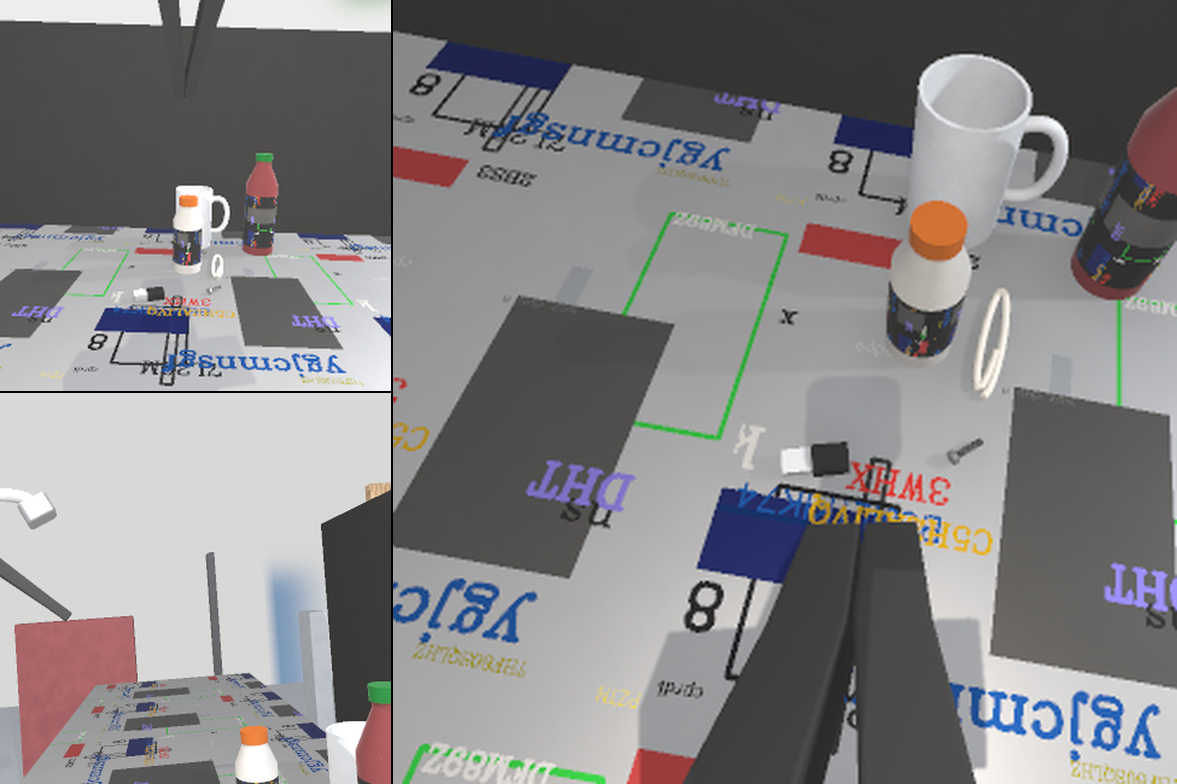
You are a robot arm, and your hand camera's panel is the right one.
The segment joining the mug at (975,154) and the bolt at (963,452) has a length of 18.6 centimetres.
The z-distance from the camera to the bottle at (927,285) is 31.6 centimetres.
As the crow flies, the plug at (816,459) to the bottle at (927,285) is 12.4 centimetres.
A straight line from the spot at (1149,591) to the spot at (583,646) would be 31.5 centimetres long.
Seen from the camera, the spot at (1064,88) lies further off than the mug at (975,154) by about 36.4 centimetres.
